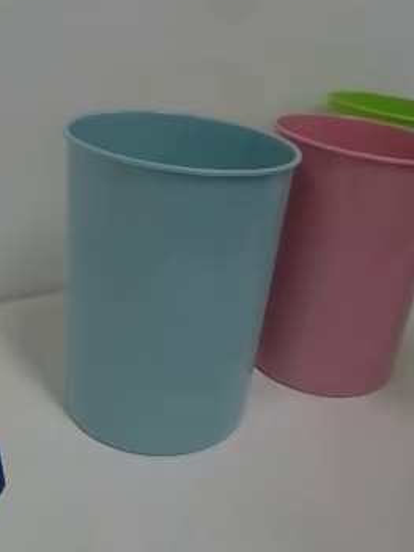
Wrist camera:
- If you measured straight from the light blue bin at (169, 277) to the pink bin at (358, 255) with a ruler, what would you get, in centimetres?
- 16.5 cm
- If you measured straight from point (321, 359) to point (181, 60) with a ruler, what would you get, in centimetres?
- 30.3 cm
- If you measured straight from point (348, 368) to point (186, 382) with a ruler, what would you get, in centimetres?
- 16.4 cm
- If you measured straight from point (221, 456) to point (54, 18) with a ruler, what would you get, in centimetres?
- 36.8 cm
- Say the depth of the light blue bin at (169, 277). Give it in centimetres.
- 37.3 cm
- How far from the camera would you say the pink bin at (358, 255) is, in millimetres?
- 463 mm
